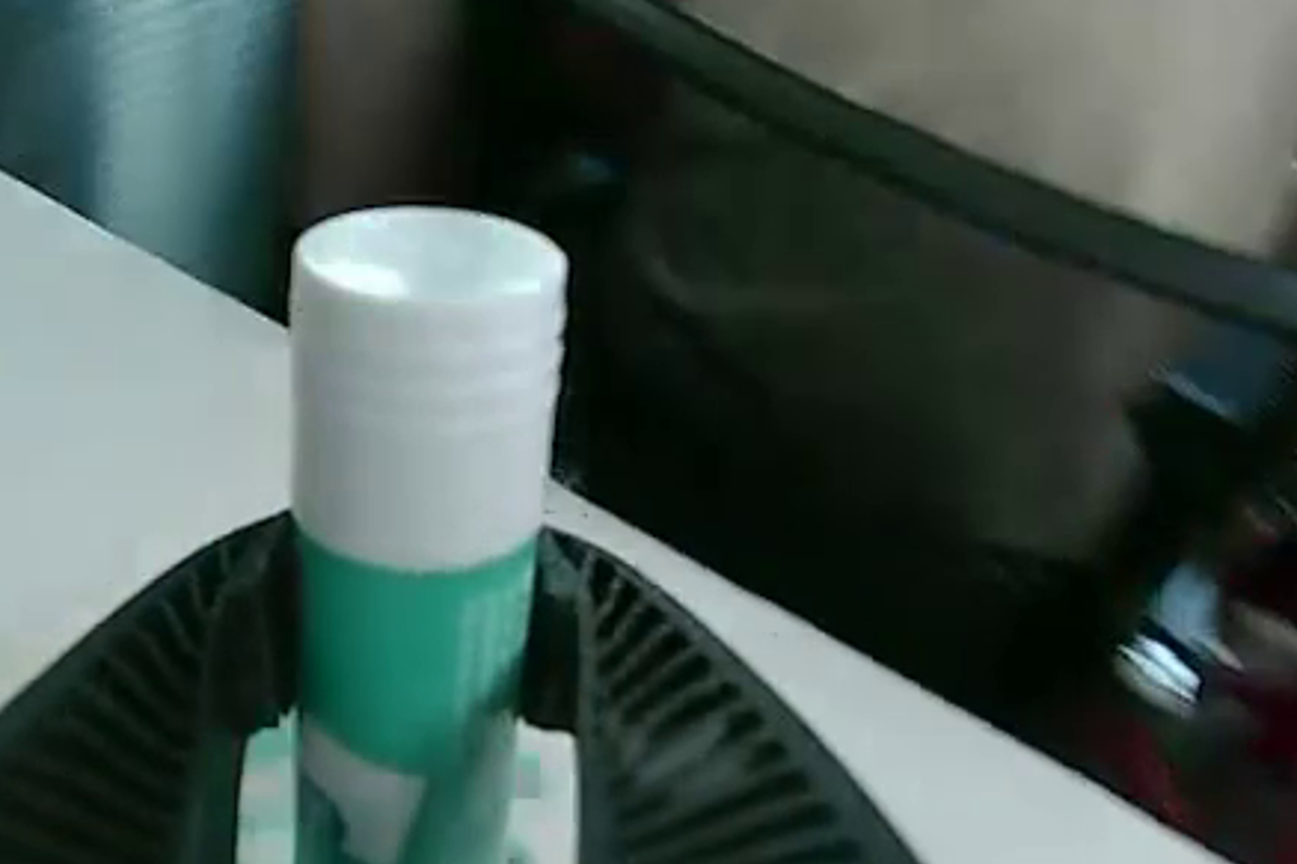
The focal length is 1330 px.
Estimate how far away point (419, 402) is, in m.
0.116
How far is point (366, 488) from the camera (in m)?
0.119
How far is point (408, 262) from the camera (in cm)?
11.9
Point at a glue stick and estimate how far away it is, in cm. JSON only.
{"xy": [428, 310], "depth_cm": 11.4}
